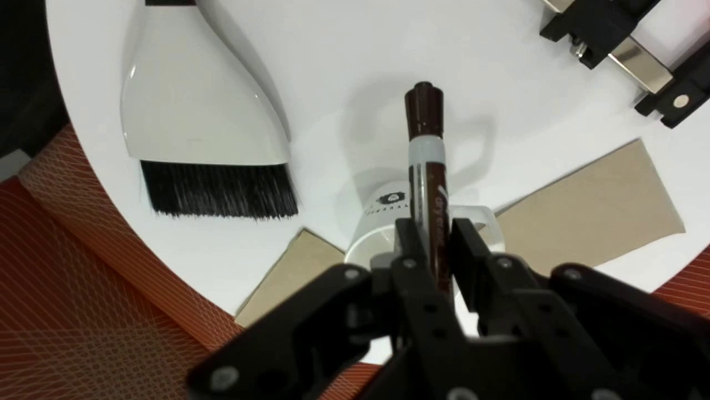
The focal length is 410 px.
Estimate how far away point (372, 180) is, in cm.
37.4
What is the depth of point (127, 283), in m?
0.885
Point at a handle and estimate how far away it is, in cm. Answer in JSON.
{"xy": [479, 214], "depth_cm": 33.5}
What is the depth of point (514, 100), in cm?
32.2
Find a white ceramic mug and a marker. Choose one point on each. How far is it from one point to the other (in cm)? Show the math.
White ceramic mug: pixel (388, 201), depth ~ 32.5 cm
Marker: pixel (425, 96), depth ~ 17.8 cm
Offset in the image plane ~ 4.7 cm
Depth offset = 32.5 - 17.8 = 14.7 cm
Straight-line distance = sqrt(offset in the image plane**2 + depth offset**2) = sqrt(4.7**2 + 14.7**2) = 15.4 cm
